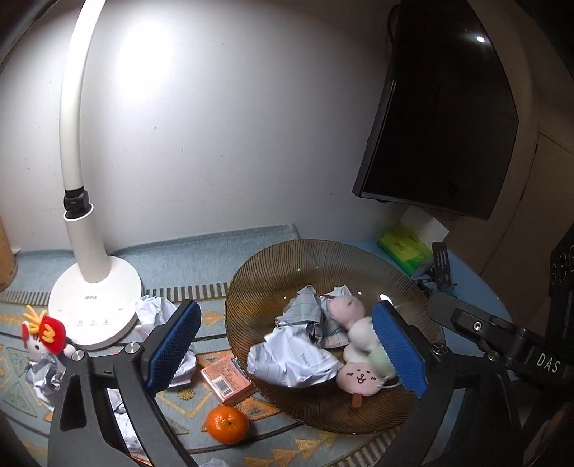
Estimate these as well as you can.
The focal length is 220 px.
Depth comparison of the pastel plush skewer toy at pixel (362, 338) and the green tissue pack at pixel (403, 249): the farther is the green tissue pack.
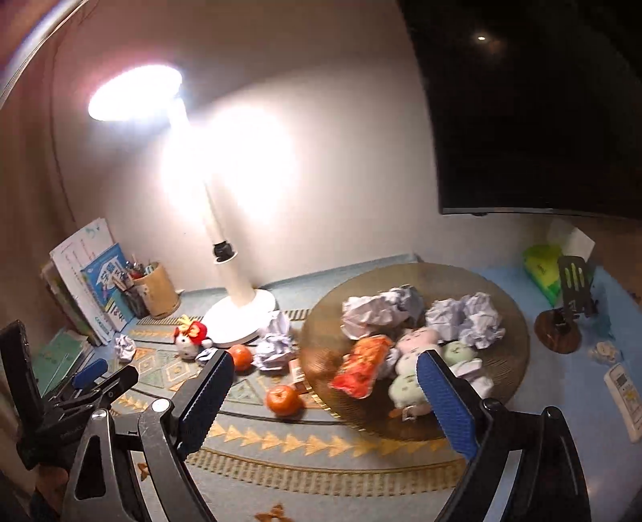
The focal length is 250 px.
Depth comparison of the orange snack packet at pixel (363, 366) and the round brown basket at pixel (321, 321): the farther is the round brown basket.
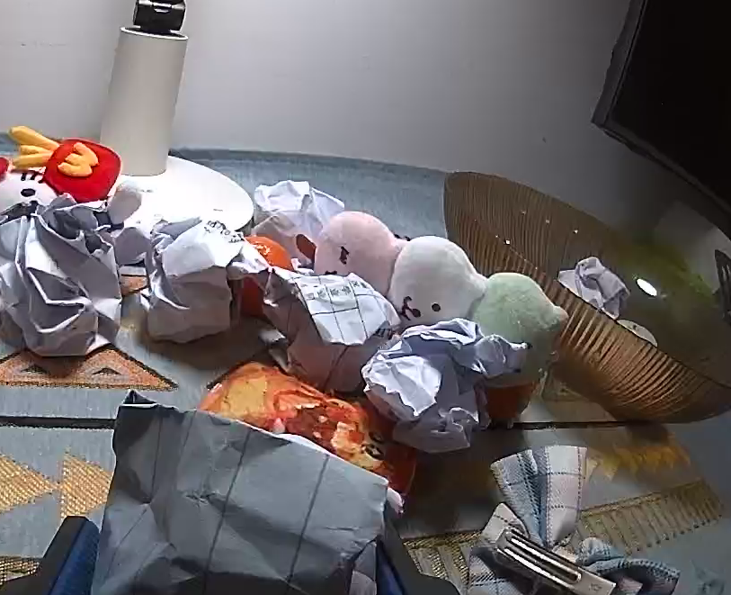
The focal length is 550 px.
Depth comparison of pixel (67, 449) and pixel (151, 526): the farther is pixel (67, 449).
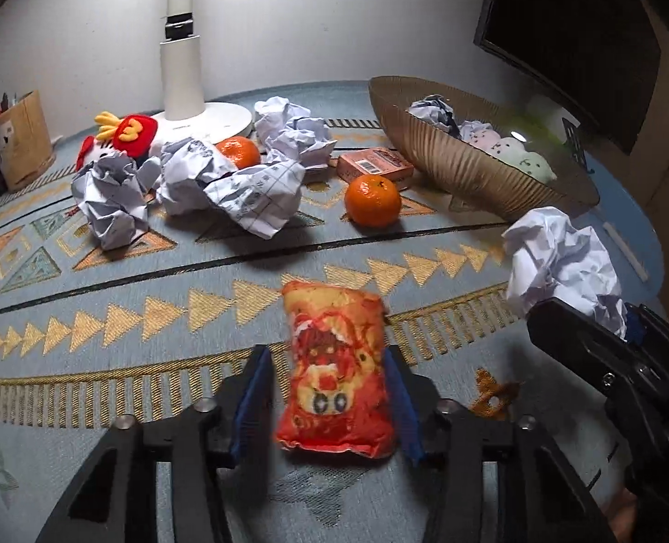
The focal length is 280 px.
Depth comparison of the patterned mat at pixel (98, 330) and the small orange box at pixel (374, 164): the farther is the small orange box.
